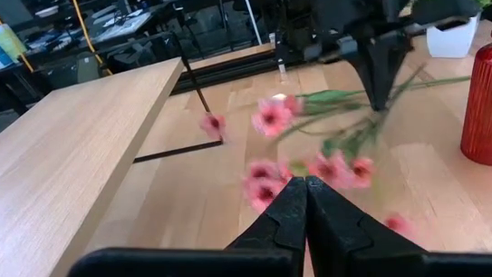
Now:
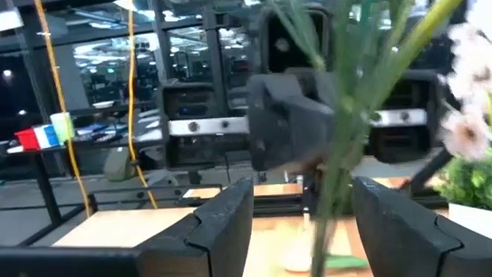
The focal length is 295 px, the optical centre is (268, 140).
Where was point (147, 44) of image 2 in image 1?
out of view
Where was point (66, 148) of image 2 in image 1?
[23, 64]
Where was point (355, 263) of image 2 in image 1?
[332, 96]
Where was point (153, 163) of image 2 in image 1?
[126, 66]
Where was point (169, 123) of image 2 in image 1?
moved
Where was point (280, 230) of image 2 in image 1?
[257, 85]
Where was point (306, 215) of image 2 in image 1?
[281, 66]
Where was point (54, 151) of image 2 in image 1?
[14, 72]
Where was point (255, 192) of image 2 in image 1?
[227, 58]
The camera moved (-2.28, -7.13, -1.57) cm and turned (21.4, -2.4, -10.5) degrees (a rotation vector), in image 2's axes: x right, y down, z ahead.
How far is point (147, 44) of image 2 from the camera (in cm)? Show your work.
In image 1: out of view, so can't triangulate
Depth by eye ≈ 315.2 cm
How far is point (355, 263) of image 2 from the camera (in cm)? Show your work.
In image 1: (332, 96)
Lens distortion: small
Corrected for the turn = (332, 96) rotated by (-21.4, 2.4, 10.5) degrees = (344, 221)
Disparity in y = 221 - 263 = -42 px
Pixels from centre = 221 - 140 = 81 px
Depth = (focal length × move down - pixels from centre × move ahead) / disparity = (295 × (-7.13) - 81 × (-1.57)) / (-42) = (-2103.35 - (-127.17)) / (-42) = -1976.18 / (-42) = 47.1 cm
